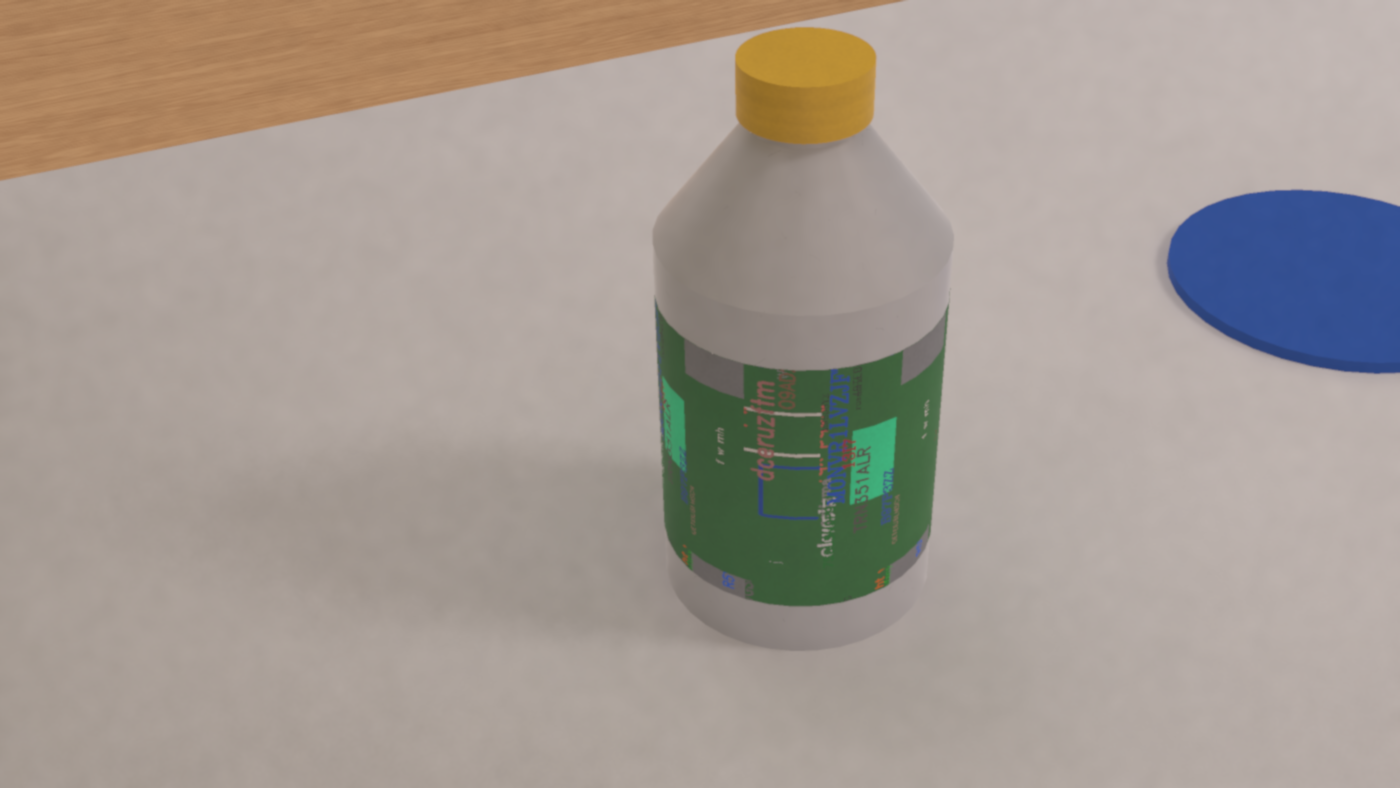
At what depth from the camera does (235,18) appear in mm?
2246

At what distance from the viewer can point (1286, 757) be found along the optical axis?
0.378 m

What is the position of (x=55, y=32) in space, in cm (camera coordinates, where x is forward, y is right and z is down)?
(222.1, -86.1, -48.3)

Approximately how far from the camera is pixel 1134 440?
47.3 centimetres

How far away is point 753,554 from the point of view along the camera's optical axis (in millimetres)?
393

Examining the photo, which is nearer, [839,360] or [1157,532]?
[839,360]

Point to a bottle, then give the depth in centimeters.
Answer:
(800,357), 35.7 centimeters

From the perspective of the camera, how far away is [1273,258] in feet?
1.781

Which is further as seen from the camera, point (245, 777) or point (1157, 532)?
point (1157, 532)

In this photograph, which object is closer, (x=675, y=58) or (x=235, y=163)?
(x=235, y=163)

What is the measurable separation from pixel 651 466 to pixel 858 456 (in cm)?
10.6

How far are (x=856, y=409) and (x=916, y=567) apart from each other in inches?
2.53

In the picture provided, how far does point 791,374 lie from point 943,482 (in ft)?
0.377

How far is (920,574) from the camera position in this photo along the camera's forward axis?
41.9 centimetres

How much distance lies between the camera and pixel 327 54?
2.147 metres

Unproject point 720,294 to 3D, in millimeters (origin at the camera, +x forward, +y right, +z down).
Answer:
(355, 4, -21)

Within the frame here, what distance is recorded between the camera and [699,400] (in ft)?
1.231

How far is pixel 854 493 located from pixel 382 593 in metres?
0.130
